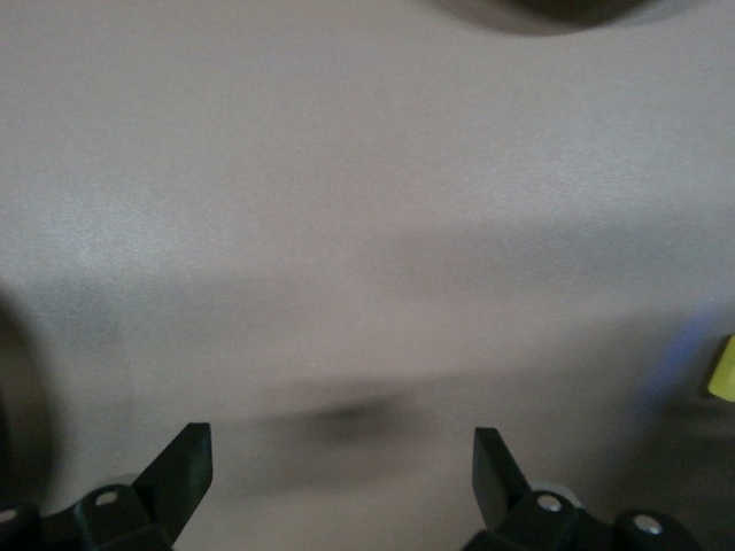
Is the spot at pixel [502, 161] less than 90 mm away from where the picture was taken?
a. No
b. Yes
a. No

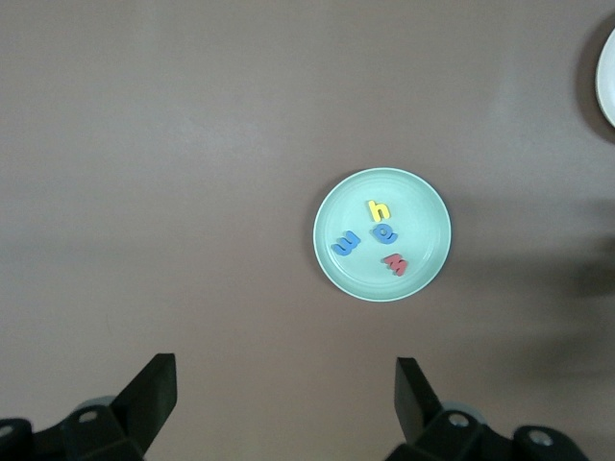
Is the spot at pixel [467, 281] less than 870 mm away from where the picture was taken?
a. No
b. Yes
b. Yes

